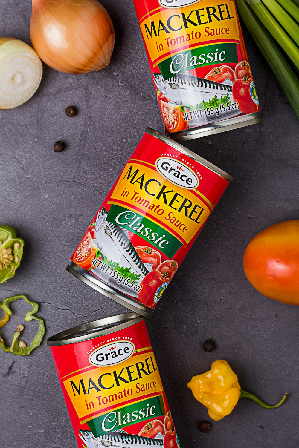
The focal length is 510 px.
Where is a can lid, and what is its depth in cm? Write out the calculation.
Pixel: (94, 328)
Opposite edges: (46, 343), (141, 317)
Apparent size = √((141 − 46)² + (343 − 317)²) = 98 px
Real size ≈ 5.3 cm
Depth = focal length × real size / apparent size = 510 × 5.3 / 98 = 27.6 cm
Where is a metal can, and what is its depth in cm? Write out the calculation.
Pixel: (147, 222)
Opposite edges: (105, 294), (190, 152)
Apparent size = √((190 − 105)² + (294 − 152)²) = 165 px
Real size ≈ 8.4 cm
Depth = focal length × real size / apparent size = 510 × 8.4 / 165 = 26.0 cm
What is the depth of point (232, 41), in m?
0.25
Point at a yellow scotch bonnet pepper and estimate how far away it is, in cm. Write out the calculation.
Pixel: (222, 390)
Opposite edges: (190, 380), (278, 406)
Apparent size = √((278 − 190)² + (406 − 380)²) = 92 px
Real size ≈ 5.3 cm
Depth = focal length × real size / apparent size = 510 × 5.3 / 92 = 29.4 cm
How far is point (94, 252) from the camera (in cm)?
26.2
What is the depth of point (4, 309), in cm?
32.5
